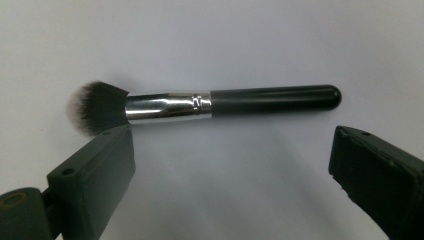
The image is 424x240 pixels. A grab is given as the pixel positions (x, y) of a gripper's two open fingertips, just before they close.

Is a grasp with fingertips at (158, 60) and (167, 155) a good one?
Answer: Yes

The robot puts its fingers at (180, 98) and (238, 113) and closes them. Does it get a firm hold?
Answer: No

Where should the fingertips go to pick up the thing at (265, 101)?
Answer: [[206, 76], [212, 136]]

